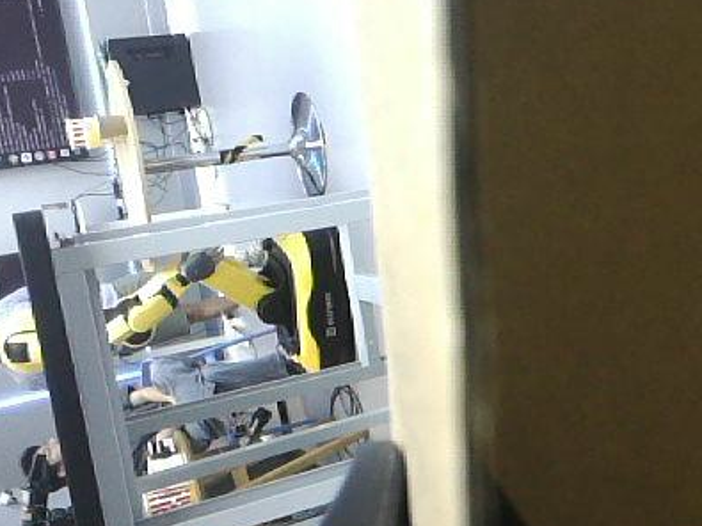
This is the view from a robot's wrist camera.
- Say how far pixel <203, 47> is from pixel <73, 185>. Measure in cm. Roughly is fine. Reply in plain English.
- The straight-line distance between pixel <203, 47> and pixel <73, 185> is 95 centimeters.
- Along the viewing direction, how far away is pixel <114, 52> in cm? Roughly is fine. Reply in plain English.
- The distance between the lens and pixel <114, 52> is 404 centimeters.
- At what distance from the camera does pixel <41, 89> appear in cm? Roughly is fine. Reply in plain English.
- Along the camera's viewing axis, pixel <41, 89> is 415 centimeters out.
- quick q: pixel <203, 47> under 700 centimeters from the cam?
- Yes
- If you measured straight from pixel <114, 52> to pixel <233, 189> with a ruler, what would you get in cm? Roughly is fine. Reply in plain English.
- The actual distance between pixel <114, 52> and pixel <233, 189> is close to 87 centimeters.
